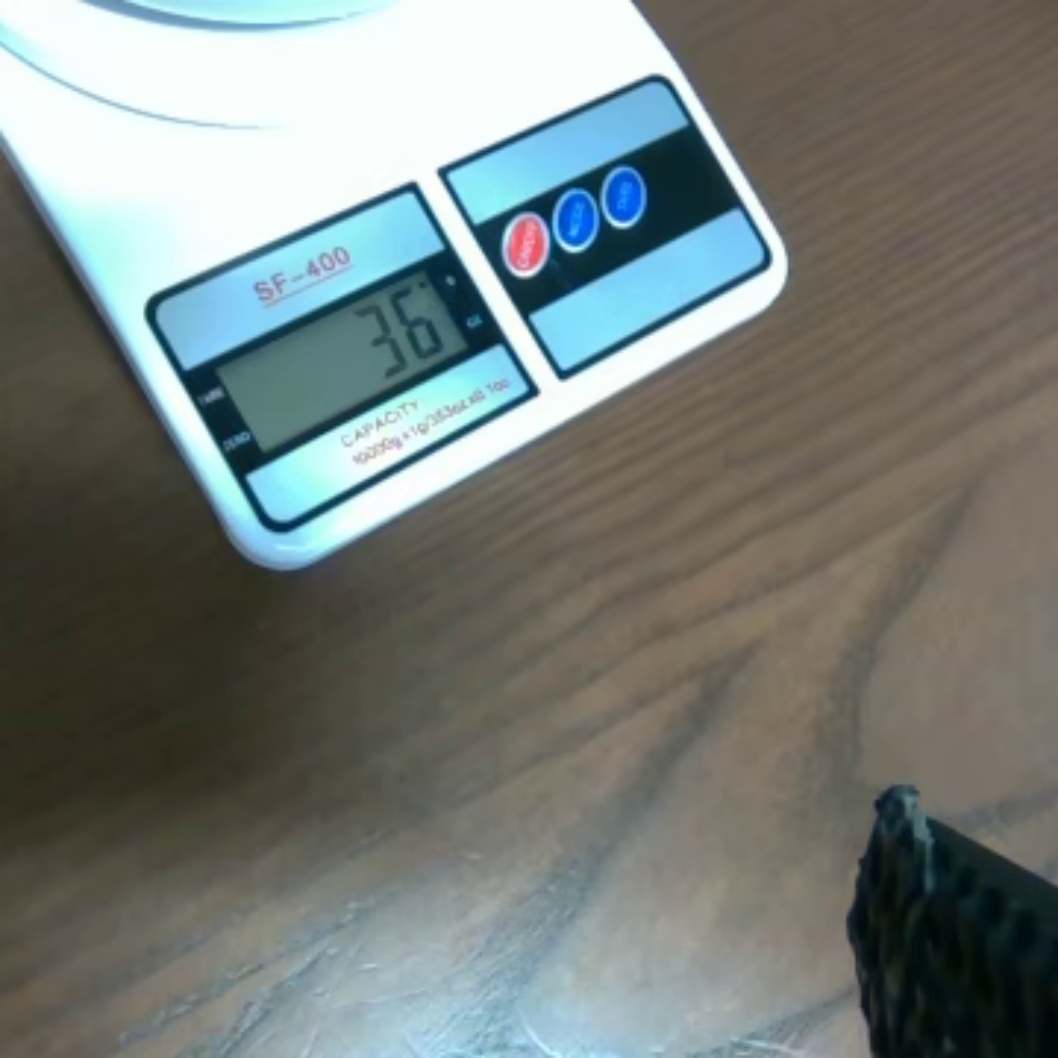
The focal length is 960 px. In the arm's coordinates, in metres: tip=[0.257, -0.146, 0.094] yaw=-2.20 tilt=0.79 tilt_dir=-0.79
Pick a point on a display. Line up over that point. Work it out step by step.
Display: at (383, 336)
Going straight down, the gripper lands at: (317, 856)
Error right in the image ≈ 0.009 m
Error up in the image ≈ 0.105 m
Image right, in the arm's axes = (cos(yaw), sin(yaw)) = (cos(-2.20), sin(-2.20)) = (-0.589, -0.808)
Image up, in the arm's axes = (-sin(yaw), cos(yaw)) = (0.808, -0.589)
Move = error right * image right + error up * image up = 0.009 * (-0.589, -0.808) + 0.105 * (0.808, -0.589) = (0.080, -0.069) m
Target = tip + move = (0.257, -0.146) + (0.080, -0.069) = (0.337, -0.215) m
Length of the move = sqrt(0.080^2 + (-0.069)^2) = 0.106 m
Already lined up (within 0.02 m)? 0.106 >= 0.02, so no
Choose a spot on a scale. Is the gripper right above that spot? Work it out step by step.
Scale: at (409, 221)
Going straight down, the gripper lands at: (317, 856)
Error right in the image ≈ 0.013 m
Error up in the image ≈ 0.133 m
Image right, in the arm's axes = (cos(yaw), sin(yaw)) = (cos(-2.20), sin(-2.20)) = (-0.589, -0.808)
Image up, in the arm's axes = (-sin(yaw), cos(yaw)) = (0.808, -0.589)
Move = error right * image right + error up * image up = 0.013 * (-0.589, -0.808) + 0.133 * (0.808, -0.589) = (0.100, -0.089) m
Target = tip + move = (0.257, -0.146) + (0.100, -0.089) = (0.357, -0.235) m
Length of the move = sqrt(0.100^2 + (-0.089)^2) = 0.134 m
Lined up (within 0.02 m)? 0.134 >= 0.02, so no
